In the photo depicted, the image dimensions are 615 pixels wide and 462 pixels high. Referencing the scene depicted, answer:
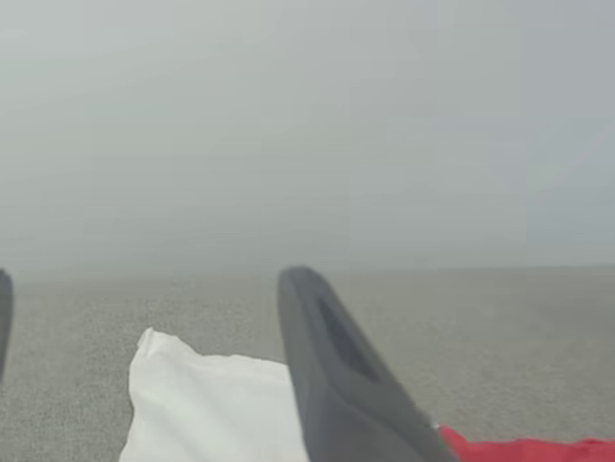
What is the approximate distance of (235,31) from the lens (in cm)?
60.4

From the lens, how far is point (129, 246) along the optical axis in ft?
2.17

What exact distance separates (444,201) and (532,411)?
38.9 centimetres

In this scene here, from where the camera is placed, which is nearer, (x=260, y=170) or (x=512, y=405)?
(x=512, y=405)

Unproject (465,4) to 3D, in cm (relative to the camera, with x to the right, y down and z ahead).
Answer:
(14.2, -20.9, 67.0)

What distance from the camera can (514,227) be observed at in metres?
0.81

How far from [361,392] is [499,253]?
76.8 cm

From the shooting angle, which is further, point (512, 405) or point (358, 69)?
point (358, 69)

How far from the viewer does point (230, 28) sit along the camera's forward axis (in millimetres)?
601

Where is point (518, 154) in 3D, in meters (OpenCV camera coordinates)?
(0.217, -0.080, 0.770)

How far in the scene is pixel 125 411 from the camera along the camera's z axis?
0.34 m

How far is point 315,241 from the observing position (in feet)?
2.40

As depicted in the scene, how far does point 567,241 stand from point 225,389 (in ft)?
1.94

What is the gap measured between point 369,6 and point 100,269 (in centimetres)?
35.5

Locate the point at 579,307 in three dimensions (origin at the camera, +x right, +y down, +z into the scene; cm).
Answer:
(18.9, 5.5, 52.7)

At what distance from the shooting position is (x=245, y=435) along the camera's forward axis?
33.7cm

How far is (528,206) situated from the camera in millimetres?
807

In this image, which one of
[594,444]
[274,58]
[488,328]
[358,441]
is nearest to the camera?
[358,441]

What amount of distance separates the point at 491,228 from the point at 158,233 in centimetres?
37.2

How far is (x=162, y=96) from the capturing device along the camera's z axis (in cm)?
60.7

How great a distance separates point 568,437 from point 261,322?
18.0 centimetres

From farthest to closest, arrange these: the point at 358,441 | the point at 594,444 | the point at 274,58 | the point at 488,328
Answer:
the point at 274,58 > the point at 488,328 > the point at 594,444 > the point at 358,441
